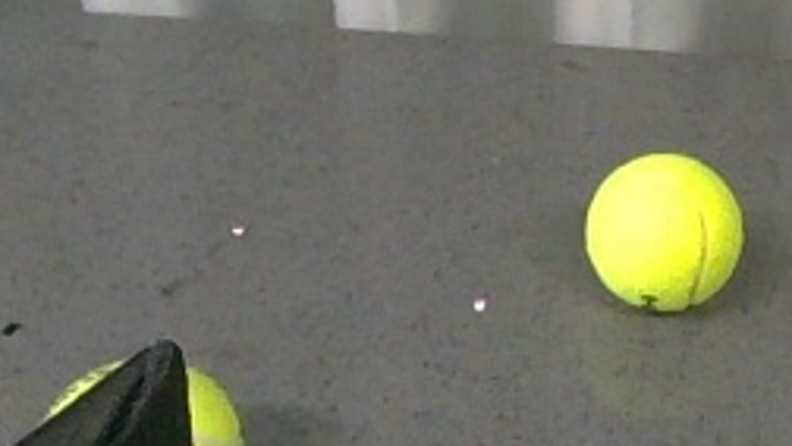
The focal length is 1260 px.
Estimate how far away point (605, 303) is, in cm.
55.5
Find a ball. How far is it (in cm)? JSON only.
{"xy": [664, 224], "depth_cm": 52.6}
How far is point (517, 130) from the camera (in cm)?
67.9
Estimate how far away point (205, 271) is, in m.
0.56
